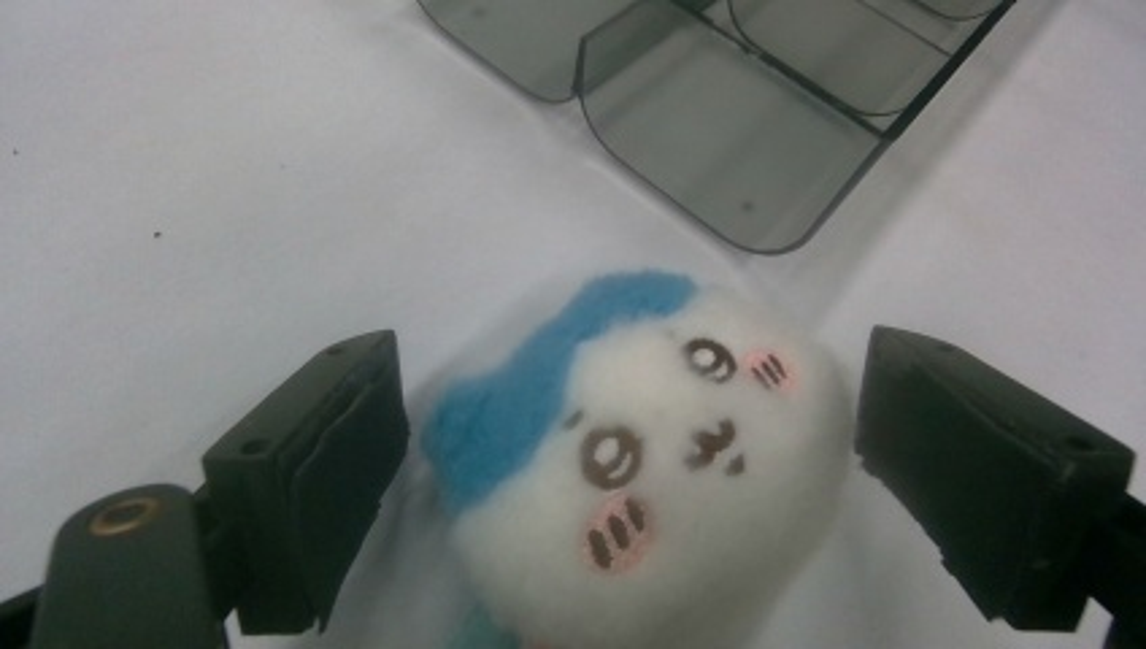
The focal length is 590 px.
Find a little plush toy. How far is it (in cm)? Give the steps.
Position in the image: (636, 447)
Opposite edges: (431, 461), (844, 461)
Span in pixels = 844 - 431 = 413 px
Real span ≈ 6.0 cm
Depth = focal length × real span / span in pixels = 590 × 6.0 / 413 = 8.6 cm
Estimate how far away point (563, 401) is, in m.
0.09
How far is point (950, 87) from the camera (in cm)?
16.9
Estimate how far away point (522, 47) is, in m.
0.15
